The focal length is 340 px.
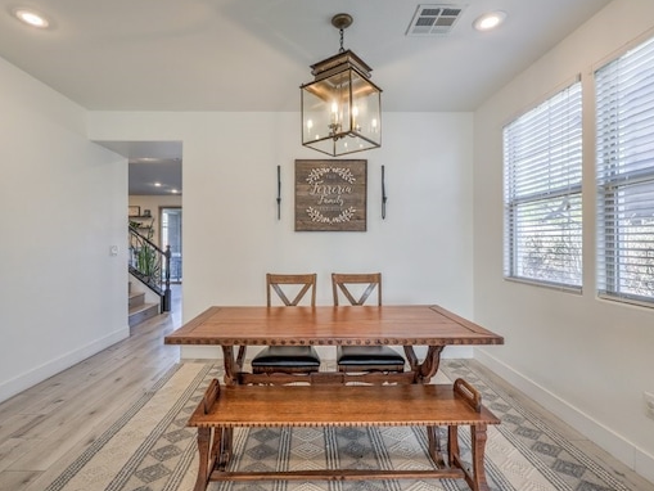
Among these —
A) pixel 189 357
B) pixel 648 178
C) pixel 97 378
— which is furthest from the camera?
pixel 189 357

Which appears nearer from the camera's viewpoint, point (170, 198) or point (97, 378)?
point (97, 378)

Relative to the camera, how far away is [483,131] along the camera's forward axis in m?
3.49

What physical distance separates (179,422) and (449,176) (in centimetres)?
330

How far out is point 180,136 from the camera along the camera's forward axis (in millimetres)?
3499

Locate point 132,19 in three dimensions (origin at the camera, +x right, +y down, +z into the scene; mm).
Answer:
(-1201, -1393, 2040)

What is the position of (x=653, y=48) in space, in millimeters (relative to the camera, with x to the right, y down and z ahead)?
(1651, -1004, 1842)

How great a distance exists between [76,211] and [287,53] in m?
2.61

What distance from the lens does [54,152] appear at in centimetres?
301

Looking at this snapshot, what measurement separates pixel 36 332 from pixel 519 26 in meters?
4.31

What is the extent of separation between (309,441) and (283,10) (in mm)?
2578

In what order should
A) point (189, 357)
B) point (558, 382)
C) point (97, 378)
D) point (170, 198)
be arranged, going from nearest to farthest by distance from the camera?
1. point (558, 382)
2. point (97, 378)
3. point (189, 357)
4. point (170, 198)

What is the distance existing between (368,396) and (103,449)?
1.59m

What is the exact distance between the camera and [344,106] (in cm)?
179

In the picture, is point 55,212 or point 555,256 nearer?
point 555,256

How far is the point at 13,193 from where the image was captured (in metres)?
2.59

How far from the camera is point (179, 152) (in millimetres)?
3835

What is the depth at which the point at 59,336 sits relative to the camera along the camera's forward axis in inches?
121

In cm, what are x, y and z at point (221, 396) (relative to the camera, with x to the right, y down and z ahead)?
(-54, 76, 172)

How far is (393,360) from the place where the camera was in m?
2.24

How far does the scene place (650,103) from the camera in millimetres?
1849

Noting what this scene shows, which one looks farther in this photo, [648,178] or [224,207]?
[224,207]

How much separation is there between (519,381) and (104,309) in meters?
4.20
